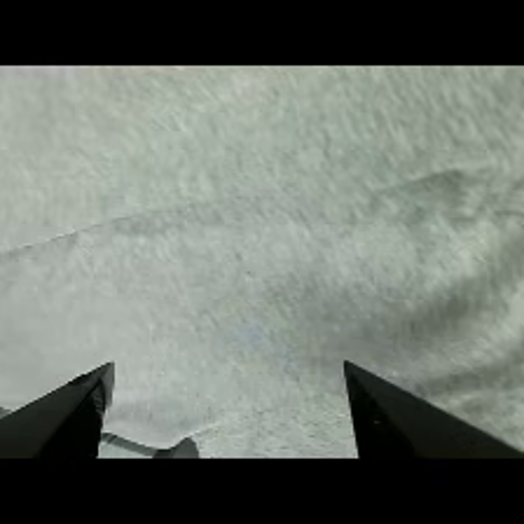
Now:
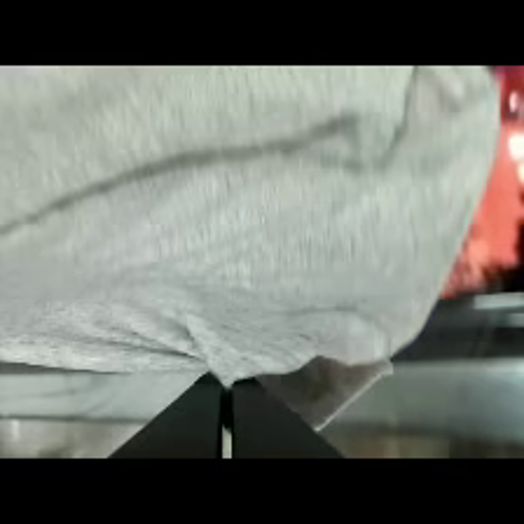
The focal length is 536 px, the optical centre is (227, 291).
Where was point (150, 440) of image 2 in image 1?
on the gripper
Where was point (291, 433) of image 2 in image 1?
on the gripper
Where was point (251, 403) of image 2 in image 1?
on the gripper
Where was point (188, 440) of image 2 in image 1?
on the gripper
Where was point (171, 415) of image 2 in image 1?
on the gripper
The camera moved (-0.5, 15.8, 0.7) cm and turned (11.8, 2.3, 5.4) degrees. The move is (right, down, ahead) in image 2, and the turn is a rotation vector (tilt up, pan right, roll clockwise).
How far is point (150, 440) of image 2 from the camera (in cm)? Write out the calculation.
Same point in image 1: it moves with the camera, so can't triangulate
Depth ≈ 13.2 cm
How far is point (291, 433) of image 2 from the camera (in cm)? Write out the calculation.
Same point in image 1: it moves with the camera, so can't triangulate
Depth ≈ 13.5 cm
